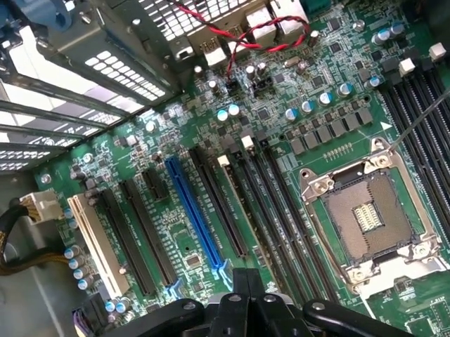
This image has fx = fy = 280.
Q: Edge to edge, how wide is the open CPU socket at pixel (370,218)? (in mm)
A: Approximately 77 millimeters
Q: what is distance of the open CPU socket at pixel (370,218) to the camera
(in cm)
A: Approximately 20.4 centimeters
